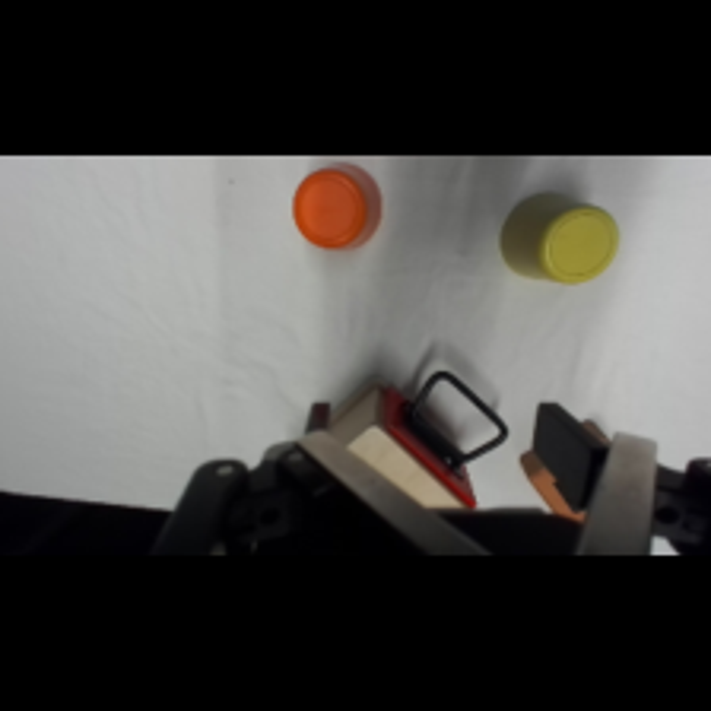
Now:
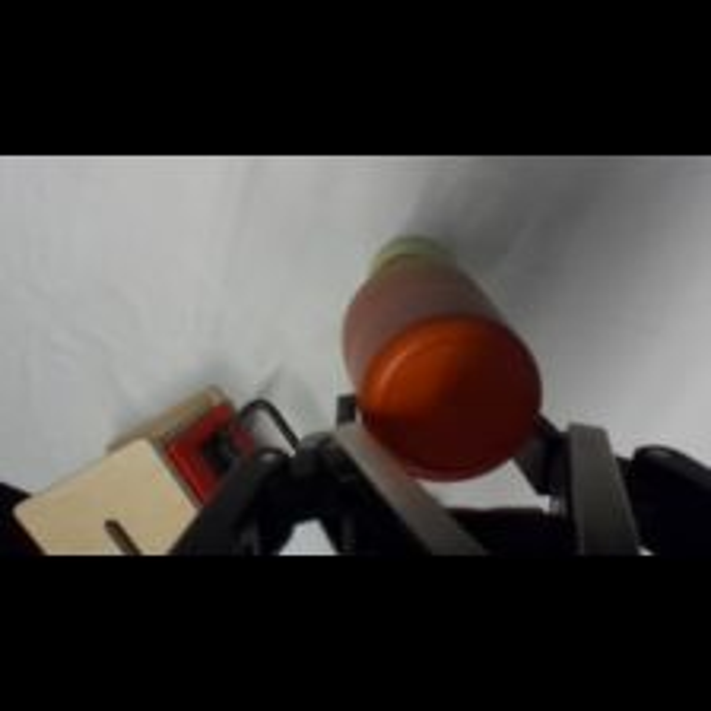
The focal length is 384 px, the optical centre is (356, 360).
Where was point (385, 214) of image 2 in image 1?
[509, 181]
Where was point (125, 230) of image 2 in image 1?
[272, 260]
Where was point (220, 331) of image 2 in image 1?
[373, 325]
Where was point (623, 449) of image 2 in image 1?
out of view
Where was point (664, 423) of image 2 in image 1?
out of view
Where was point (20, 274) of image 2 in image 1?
[182, 325]
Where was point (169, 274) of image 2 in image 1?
[319, 288]
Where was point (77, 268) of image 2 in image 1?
[234, 305]
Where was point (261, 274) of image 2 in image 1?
[403, 265]
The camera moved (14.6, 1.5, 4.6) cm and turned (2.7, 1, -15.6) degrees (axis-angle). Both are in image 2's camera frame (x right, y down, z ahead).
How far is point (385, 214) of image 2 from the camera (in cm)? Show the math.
Same point in image 1: (509, 181)
Lens distortion: small
Corrected for the turn = (509, 181) rotated by (-2.7, -1, 15.6) degrees = (538, 249)
Parallax in x = 538 - 385 = 153 px
Pixels from centre = 538 - 356 = 182 px
Depth = (focal length × move right - pixels from centre × move ahead) / parallax = (384 × 14.6 - 182 × 4.6) / 153 = (5606.4 - 837.2) / 153 = 4769.2 / 153 = 31.2 cm
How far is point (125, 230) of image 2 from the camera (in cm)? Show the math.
Same point in image 1: (272, 260)
Lens distortion: small
Corrected for the turn = (272, 260) rotated by (-2.7, -1, 15.6) degrees = (293, 259)
Parallax in x = 293 - 125 = 168 px
Pixels from centre = 293 - 356 = -63 px
Depth = (focal length × move right - pixels from centre × move ahead) / parallax = (384 × 14.6 - (-63) × 4.6) / 168 = (5606.4 - (-289.8)) / 168 = 5896.2 / 168 = 35.1 cm
